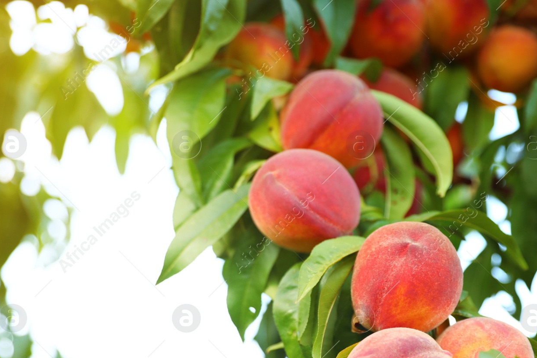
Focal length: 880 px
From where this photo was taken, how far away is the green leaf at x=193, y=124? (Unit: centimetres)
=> 68.9 centimetres, roughly.
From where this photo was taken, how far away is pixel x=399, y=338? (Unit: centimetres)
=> 52.8 centimetres, roughly.
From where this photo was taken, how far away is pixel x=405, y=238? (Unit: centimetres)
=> 56.4 centimetres, roughly.
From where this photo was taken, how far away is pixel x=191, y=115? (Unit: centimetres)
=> 69.3 centimetres, roughly.
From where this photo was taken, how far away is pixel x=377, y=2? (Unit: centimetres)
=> 82.0 centimetres, roughly.
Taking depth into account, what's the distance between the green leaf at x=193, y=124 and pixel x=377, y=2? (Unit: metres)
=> Close to 0.244 metres.
